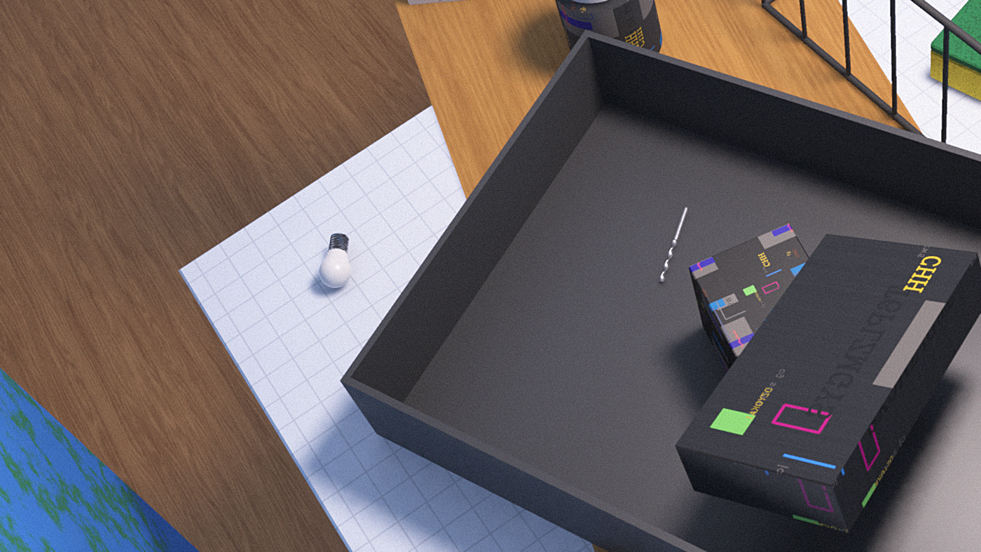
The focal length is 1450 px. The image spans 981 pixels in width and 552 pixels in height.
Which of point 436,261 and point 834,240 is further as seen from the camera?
point 436,261

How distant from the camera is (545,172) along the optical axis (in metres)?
1.009

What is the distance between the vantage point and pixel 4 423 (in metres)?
0.964

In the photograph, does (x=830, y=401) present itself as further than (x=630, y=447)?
No

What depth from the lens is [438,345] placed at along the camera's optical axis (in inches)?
38.13

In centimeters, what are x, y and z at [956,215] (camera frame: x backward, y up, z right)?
(-92.2, 3.9, 29.6)

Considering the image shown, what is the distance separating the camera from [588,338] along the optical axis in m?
0.947

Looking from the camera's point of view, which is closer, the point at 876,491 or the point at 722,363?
the point at 876,491

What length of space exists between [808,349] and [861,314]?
0.036m

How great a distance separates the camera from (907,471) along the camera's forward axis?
0.847 m

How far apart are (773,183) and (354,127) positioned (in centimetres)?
111.8

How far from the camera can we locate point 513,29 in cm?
111.3

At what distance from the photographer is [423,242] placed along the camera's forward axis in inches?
40.46

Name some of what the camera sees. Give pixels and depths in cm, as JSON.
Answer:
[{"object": "box", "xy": [834, 379], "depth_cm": 76.7}]

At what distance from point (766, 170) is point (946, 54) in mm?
156

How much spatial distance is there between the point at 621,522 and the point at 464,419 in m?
0.168

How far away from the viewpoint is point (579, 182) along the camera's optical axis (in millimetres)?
1016

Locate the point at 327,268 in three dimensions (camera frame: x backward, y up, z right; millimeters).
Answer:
(-1008, 5, -113)
